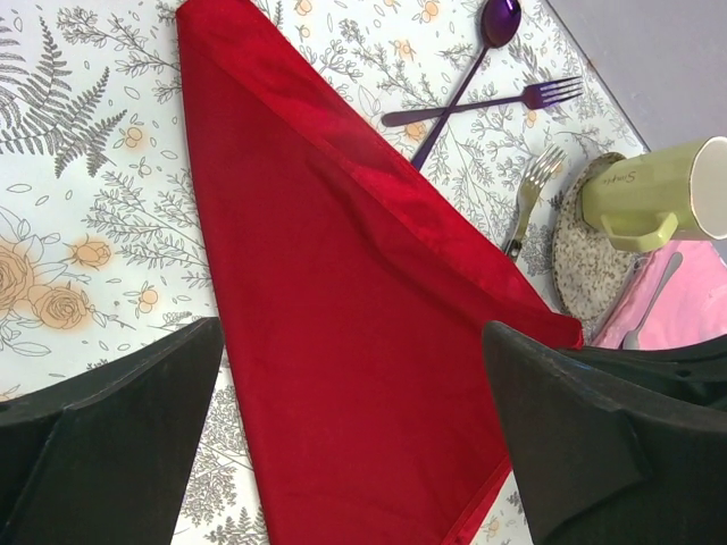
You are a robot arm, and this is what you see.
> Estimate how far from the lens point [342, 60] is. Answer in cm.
It's about 35.1 centimeters away.
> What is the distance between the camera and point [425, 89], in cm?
Approximately 38.1 centimeters.
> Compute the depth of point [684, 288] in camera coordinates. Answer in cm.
The camera is 52.9 centimeters from point [684, 288].
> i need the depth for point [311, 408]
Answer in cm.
Depth: 35.0 centimeters.
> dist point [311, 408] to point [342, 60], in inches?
Roughly 10.8 inches.
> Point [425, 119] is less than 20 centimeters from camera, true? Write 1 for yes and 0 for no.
0
